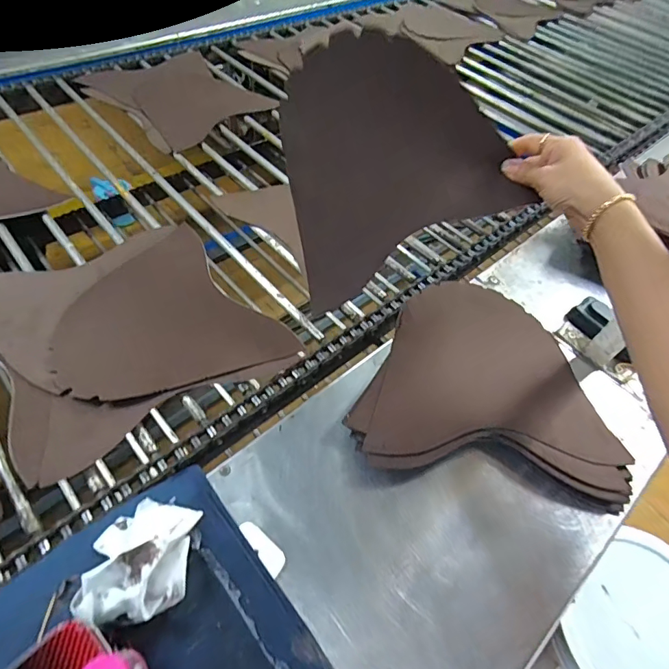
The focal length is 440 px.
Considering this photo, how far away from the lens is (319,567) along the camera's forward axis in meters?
0.386

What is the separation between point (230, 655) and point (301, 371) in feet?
0.930

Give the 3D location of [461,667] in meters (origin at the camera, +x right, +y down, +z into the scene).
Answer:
(0.102, 0.268, 0.356)

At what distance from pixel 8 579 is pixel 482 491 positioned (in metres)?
0.433

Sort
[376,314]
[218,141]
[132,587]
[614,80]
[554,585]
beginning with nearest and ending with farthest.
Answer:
[132,587]
[554,585]
[376,314]
[218,141]
[614,80]

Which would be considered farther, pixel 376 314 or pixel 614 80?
pixel 614 80

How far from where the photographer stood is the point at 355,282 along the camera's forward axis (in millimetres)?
505

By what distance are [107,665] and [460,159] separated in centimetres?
49.5

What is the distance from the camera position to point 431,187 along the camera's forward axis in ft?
1.569

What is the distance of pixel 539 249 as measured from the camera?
67.5cm

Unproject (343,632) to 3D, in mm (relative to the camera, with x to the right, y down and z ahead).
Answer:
(7, 244, 362)

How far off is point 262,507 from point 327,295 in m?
0.233

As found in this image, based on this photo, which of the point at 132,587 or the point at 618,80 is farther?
the point at 618,80

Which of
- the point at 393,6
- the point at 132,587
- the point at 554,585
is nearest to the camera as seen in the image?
the point at 132,587

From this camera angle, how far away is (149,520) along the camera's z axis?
1.266 feet

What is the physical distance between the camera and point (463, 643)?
1.200ft

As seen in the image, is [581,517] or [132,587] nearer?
[132,587]

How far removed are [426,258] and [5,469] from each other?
569mm

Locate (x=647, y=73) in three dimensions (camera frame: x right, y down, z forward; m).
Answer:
(0.824, -0.688, 1.165)

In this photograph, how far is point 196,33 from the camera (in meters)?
1.046

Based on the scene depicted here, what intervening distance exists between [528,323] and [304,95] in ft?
1.240

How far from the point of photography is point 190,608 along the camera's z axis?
353mm

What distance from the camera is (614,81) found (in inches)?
44.24
